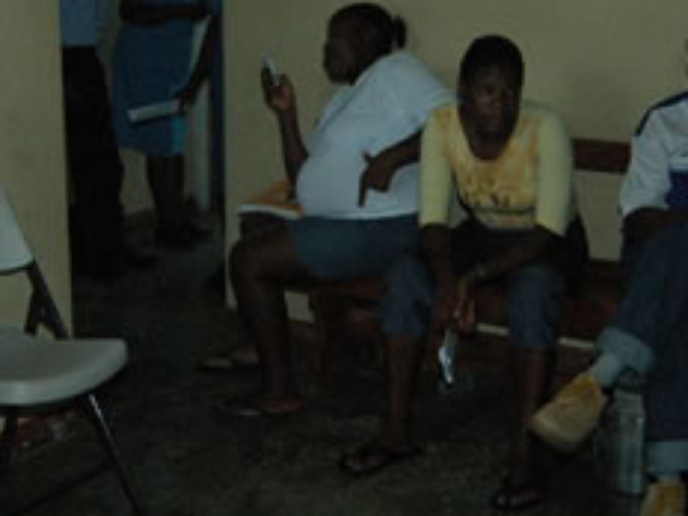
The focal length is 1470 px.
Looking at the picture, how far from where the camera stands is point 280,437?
4622 mm

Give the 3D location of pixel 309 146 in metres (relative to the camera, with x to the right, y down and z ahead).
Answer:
(-0.11, -0.37, 4.87)

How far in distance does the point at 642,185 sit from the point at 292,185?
4.76ft

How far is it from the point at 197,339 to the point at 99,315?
51cm

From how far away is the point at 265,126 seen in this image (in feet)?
18.5

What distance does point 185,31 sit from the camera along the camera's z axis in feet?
22.1

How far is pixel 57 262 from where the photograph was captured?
4707 millimetres

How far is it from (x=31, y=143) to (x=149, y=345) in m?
1.22

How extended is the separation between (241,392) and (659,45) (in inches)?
71.2

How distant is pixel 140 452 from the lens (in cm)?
448

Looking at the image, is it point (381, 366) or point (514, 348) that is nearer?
point (514, 348)

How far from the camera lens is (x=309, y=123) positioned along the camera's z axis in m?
5.52

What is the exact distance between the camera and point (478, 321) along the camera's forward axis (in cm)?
440

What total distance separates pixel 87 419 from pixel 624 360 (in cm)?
156

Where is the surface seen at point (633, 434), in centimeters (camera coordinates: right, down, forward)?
(82, 50, 420)

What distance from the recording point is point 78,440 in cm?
462

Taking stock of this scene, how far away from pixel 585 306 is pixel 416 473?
706 mm

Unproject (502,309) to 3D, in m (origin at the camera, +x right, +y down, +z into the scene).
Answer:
(0.47, 0.15, 4.36)

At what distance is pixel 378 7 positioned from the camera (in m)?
4.95
